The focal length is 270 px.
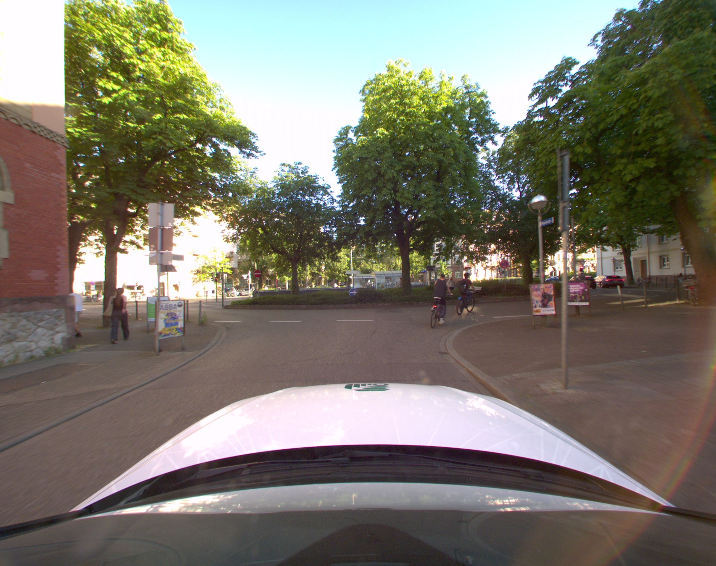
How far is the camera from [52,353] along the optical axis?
249 inches

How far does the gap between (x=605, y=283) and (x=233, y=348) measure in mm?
39590

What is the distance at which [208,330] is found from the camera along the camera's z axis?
9790mm

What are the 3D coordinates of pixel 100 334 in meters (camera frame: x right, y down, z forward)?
(-9.27, 1.84, 9.46)

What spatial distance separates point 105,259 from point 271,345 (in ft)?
31.3

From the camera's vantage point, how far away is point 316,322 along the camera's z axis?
34.5 ft

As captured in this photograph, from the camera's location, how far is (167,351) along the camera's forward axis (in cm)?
664

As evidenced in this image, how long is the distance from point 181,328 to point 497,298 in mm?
17644

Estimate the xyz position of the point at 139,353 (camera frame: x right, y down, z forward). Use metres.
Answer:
(-5.40, 1.71, 6.49)

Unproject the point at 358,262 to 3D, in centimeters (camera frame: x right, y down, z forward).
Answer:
(-82, -385, 5601)

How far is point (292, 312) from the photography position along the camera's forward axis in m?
15.1

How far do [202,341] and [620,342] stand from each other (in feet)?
34.0

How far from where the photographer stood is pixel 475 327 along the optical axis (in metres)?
8.19

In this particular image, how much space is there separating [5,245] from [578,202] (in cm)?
1737

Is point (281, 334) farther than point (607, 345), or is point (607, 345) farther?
point (281, 334)

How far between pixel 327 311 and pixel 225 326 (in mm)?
5365

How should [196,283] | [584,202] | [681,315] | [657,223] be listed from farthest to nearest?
[196,283], [657,223], [584,202], [681,315]

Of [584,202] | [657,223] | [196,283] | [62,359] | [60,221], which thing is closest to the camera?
[62,359]

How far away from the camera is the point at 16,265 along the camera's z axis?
5816 mm

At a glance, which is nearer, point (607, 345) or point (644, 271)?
point (607, 345)

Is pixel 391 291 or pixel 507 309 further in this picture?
pixel 391 291

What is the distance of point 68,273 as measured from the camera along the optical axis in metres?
6.80

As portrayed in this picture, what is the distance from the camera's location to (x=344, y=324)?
9770 mm
